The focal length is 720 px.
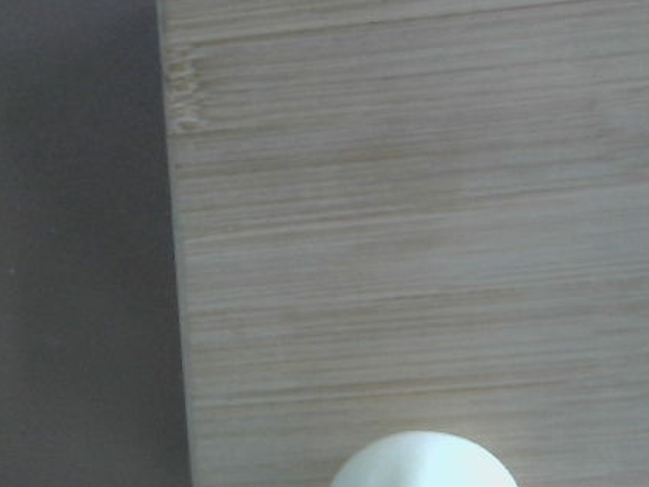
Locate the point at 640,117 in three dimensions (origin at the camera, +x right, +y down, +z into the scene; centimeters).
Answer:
(7.7, -3.1, 17.2)

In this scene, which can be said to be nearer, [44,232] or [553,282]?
[553,282]

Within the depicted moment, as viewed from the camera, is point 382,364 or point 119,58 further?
point 119,58

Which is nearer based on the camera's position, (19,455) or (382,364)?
(382,364)

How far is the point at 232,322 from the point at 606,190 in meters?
0.098

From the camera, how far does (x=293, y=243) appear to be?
0.182 meters

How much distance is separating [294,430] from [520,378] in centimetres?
5.7

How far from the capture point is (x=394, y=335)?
179 mm

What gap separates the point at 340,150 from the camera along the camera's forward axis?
0.590 feet

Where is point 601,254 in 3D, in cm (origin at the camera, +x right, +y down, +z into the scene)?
(6.8, 0.3, 17.4)

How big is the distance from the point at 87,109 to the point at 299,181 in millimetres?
68

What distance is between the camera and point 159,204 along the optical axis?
201mm

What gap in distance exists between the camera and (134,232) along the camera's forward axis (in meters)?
0.202

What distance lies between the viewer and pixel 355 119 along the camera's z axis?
17.9cm

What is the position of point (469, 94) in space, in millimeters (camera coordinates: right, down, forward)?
(36, -37, 176)

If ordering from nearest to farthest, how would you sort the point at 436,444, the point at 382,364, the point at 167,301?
the point at 436,444 < the point at 382,364 < the point at 167,301

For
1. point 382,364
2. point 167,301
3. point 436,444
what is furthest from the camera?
point 167,301

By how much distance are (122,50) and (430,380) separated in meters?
0.123

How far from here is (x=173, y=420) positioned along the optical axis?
0.201 metres

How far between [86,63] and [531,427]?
0.154 meters

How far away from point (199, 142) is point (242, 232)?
0.084 ft

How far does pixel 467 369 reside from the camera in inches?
7.00

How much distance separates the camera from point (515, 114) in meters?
0.175
